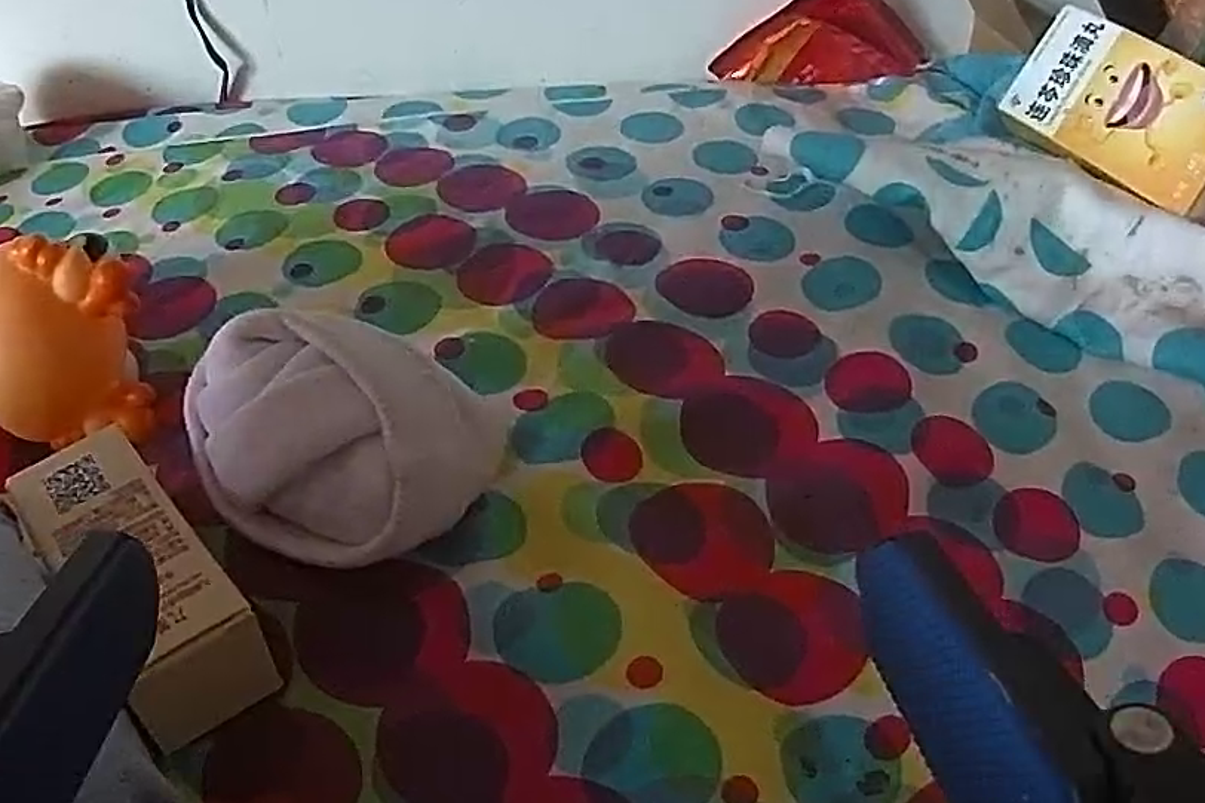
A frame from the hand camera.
Q: Is the rolled grey sock narrow enough for fingers limited to a 4 cm opening? Answer yes or no.
A: no
Q: If you use the rolled grey sock as a reference, is the orange rubber toy on the left or the right in the photo?
A: left
